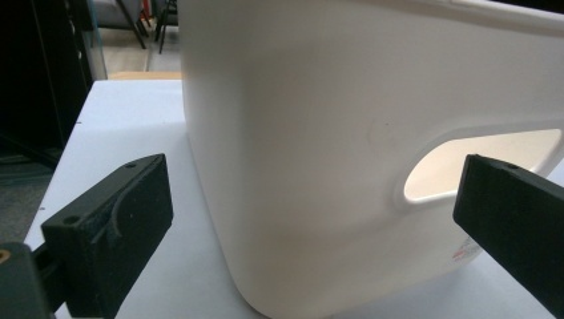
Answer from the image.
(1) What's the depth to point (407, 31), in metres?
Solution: 0.068 m.
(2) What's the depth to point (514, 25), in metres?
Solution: 0.078 m.
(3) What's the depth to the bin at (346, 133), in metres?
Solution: 0.080 m.
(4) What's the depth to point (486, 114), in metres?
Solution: 0.096 m.
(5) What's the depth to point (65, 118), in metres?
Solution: 1.097 m.
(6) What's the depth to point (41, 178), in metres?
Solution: 1.136 m.
